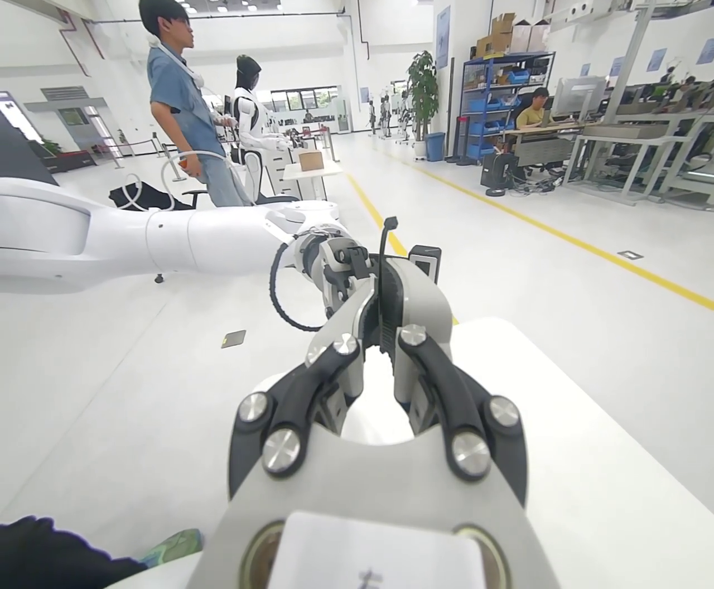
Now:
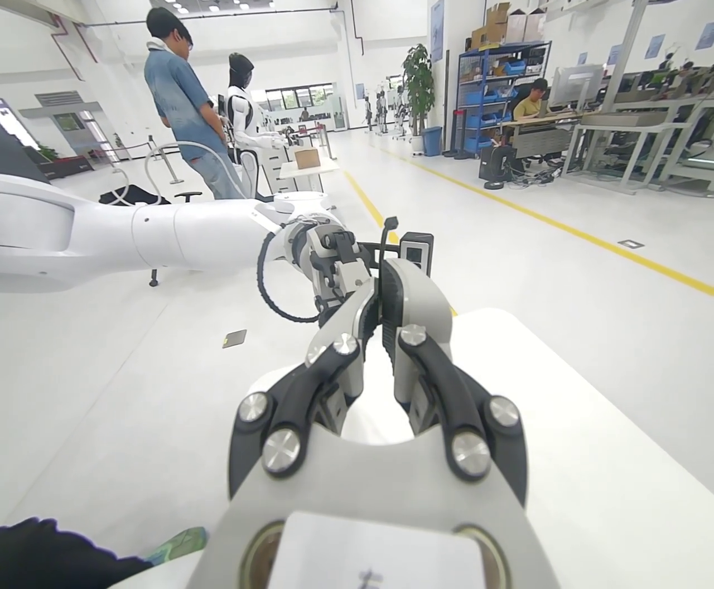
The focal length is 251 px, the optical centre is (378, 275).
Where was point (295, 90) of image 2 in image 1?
[300, 92]
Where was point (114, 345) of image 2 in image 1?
[112, 342]
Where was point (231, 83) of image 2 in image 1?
[238, 85]
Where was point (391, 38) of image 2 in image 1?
[396, 43]
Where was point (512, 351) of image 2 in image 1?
[513, 361]
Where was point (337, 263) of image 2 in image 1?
[351, 278]
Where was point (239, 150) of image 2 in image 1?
[243, 151]
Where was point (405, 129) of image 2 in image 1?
[408, 134]
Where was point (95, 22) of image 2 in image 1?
[103, 19]
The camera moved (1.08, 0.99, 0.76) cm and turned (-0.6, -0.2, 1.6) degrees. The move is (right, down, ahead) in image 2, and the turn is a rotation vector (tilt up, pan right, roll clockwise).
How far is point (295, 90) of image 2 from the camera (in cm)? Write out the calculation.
In image 1: (300, 92)
Lens distortion: small
With the camera's turn undone = (300, 92) rotated by (0.6, 0.2, -1.6) degrees = (295, 90)
Shift in x = 295 - 295 = 0 px, too small to triangulate
Depth ~ 583.1 cm
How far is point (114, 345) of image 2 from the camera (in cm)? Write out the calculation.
In image 1: (112, 342)
Lens distortion: small
With the camera's turn undone = (112, 342) rotated by (0.6, 0.2, -1.6) degrees = (117, 346)
Shift in x = 117 - 114 = 3 px, too small to triangulate
Depth ~ 163.2 cm
